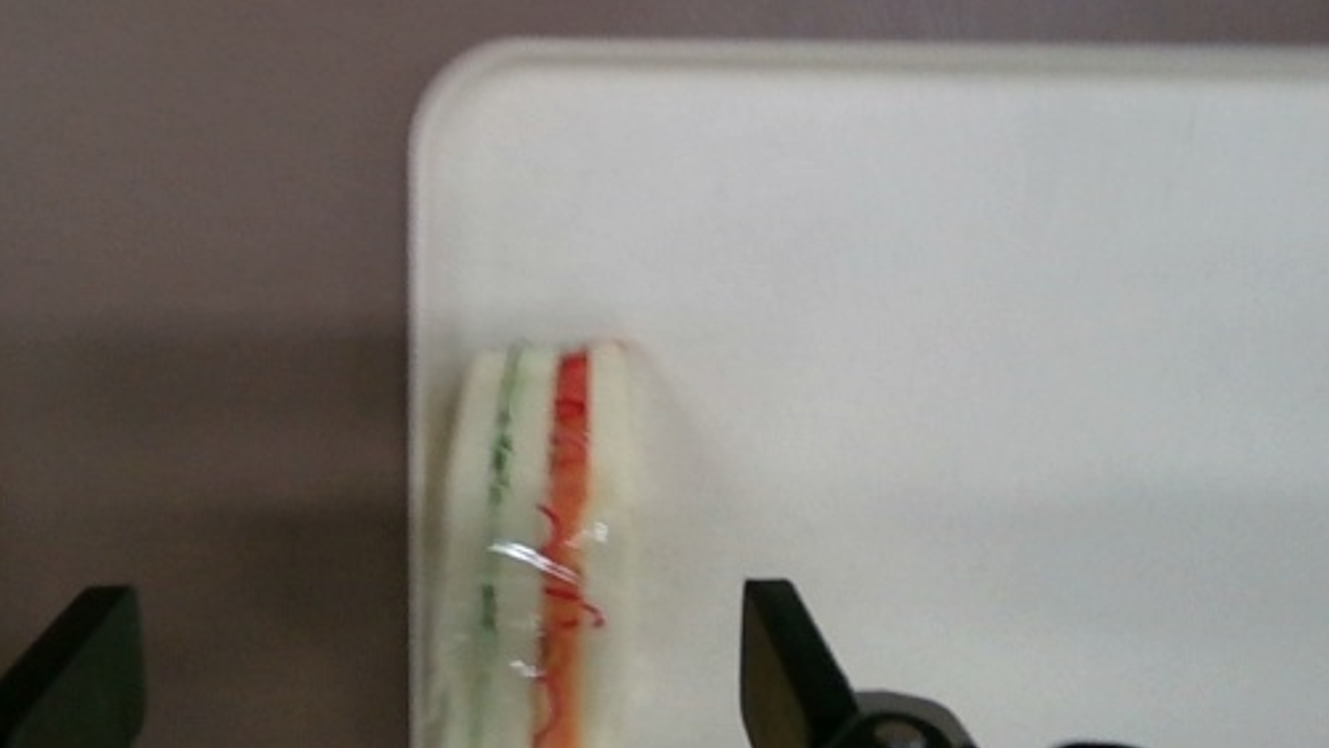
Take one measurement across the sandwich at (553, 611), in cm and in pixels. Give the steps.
Physical size: about 5.3 cm
Edges: (431, 605), (627, 615)
Size in pixels = sqrt((627 - 431)^2 + (615 - 605)^2) = 196 px
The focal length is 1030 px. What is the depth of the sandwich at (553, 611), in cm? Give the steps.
Distance from the camera = focal length * physical size / size in pixels = 1030 * 5.3 / 196 = 27.9 cm
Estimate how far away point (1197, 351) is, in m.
0.311
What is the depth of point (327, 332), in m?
0.328
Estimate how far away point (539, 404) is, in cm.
30.7
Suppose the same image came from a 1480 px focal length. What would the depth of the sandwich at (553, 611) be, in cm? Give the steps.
Distance from the camera = focal length * physical size / size in pixels = 1480 * 5.3 / 196 = 40.0 cm
